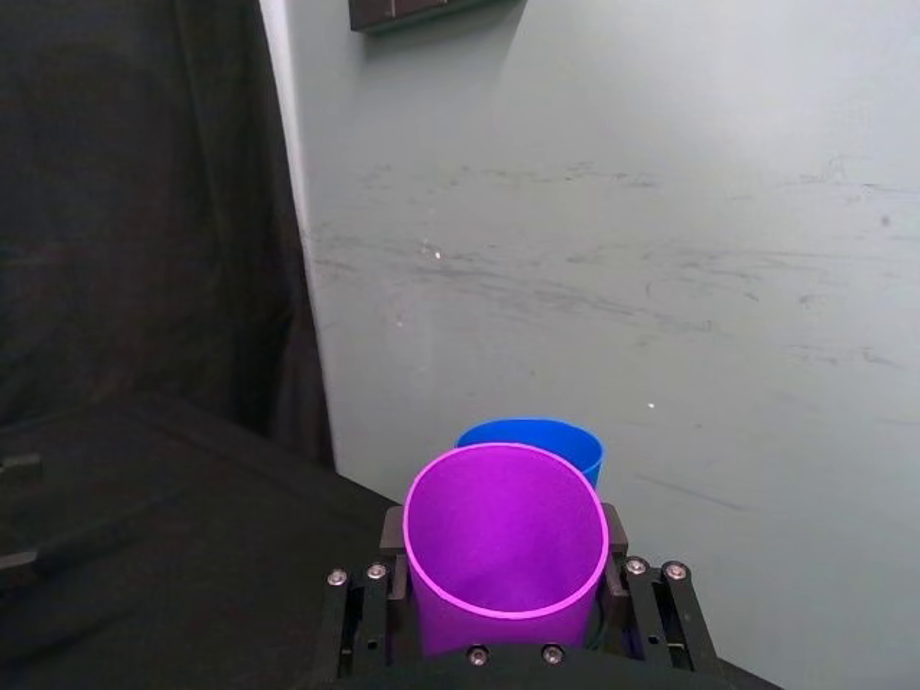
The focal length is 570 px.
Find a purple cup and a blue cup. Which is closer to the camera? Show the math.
Purple cup: at (503, 555), depth ≈ 17.3 cm
Blue cup: at (554, 439), depth ≈ 27.4 cm
Comparison: 17.3 < 27.4
Answer: purple cup
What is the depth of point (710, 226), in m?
0.547
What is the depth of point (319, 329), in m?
1.039
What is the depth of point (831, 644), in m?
0.567
